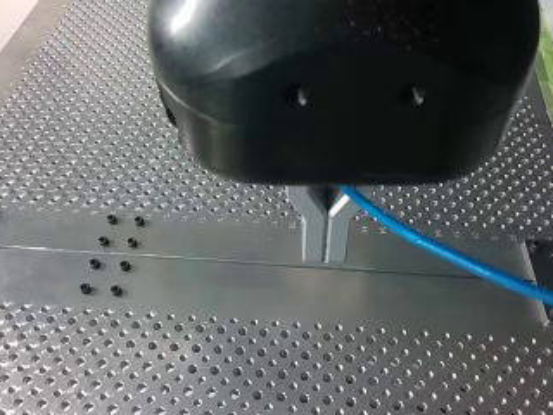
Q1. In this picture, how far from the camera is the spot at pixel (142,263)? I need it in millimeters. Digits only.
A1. 538

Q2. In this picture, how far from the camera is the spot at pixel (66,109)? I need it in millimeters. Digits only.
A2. 707

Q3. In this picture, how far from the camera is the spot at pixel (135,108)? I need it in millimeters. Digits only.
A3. 712

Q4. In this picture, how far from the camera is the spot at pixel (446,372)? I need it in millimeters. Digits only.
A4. 461

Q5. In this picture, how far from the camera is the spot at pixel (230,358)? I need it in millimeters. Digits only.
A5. 470

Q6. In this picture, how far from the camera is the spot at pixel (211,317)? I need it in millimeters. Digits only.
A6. 497

